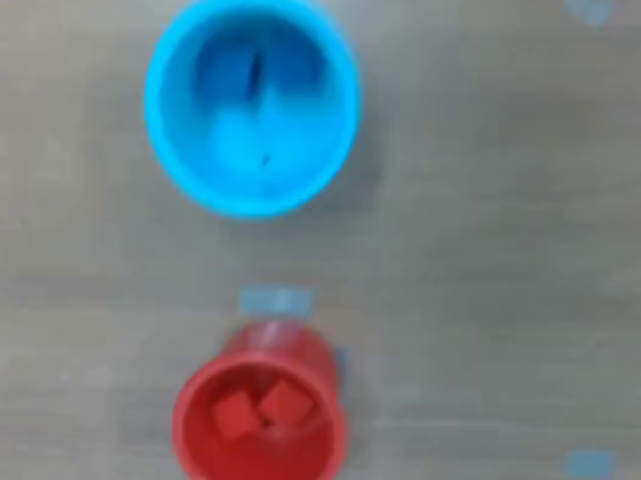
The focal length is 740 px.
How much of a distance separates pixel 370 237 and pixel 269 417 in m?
0.13

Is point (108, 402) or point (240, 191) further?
point (108, 402)

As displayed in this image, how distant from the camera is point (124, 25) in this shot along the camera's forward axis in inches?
16.09

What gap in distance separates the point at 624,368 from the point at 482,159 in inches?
6.02

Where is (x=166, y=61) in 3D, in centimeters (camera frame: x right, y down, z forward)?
(-7.0, -8.1, 34.4)

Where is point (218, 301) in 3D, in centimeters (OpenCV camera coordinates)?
(-6.2, 3.7, 45.1)

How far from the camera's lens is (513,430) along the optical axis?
1.511 ft

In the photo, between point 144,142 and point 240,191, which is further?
point 144,142

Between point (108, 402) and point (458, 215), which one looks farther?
point (108, 402)

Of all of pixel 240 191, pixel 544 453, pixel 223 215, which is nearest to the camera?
pixel 240 191

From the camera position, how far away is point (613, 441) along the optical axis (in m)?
0.46

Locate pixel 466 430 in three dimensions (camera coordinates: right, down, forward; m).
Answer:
(0.091, 0.119, 0.463)

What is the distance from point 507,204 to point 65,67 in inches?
10.08

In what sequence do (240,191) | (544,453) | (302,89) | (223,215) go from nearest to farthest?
(240,191), (302,89), (223,215), (544,453)

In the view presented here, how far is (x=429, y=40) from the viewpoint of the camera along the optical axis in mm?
397

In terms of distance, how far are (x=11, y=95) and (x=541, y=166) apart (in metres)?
0.30

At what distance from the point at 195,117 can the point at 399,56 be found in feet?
0.37

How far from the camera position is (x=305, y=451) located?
0.44m

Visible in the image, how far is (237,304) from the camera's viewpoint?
451 millimetres

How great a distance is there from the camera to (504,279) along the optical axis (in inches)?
17.02

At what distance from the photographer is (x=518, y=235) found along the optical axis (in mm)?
424

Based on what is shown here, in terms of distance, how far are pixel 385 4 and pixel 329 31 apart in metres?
0.08

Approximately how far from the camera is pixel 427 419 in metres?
0.46
